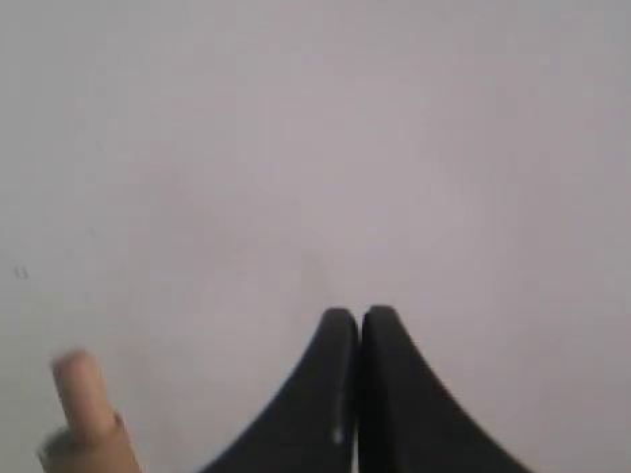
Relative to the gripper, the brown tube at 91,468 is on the left.
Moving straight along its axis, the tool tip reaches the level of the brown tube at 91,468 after 21.1 centimetres.
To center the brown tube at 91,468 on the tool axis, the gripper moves 15.8 centimetres to the left and 22.6 centimetres down.
